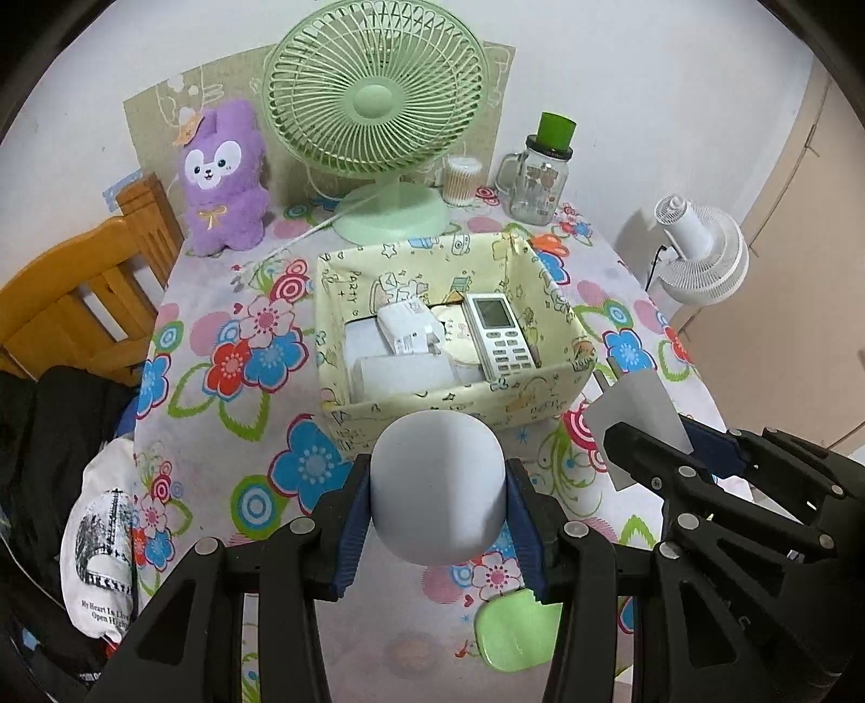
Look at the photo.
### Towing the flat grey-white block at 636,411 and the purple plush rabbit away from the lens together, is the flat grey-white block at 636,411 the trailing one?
yes

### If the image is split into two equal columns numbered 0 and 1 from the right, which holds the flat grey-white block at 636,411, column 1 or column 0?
column 0

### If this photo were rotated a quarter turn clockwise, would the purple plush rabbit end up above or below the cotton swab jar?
above

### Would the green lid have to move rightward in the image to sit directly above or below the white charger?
no

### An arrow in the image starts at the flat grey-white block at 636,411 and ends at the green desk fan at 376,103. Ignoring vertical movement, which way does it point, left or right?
left

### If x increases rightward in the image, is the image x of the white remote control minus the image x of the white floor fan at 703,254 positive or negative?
negative

